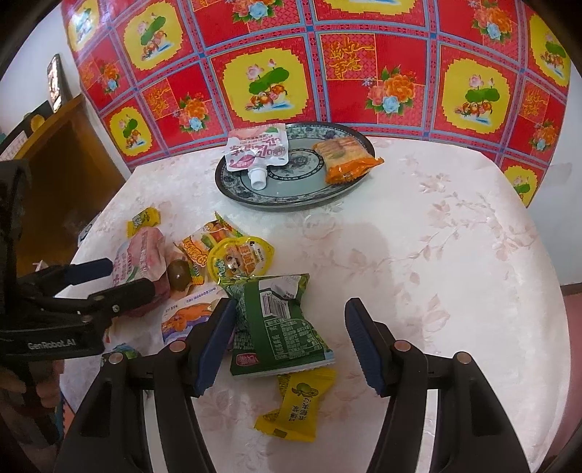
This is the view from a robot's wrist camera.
camera range to the surface at column 253, row 154 ... 222 millimetres
the surface at column 292, row 425 depth value ... 86 millimetres
Euclidean distance the surface at column 459, row 308 to the surface at column 292, row 425 ... 127 millimetres
lens-to-surface at column 238, row 61 distance ... 214 millimetres
distant one of the surface at column 314, row 83, the surface at column 119, row 348 ... The surface at column 314, row 83
the surface at column 254, row 333 depth from viewpoint ... 109 millimetres
depth to the surface at column 459, row 308 ... 115 millimetres
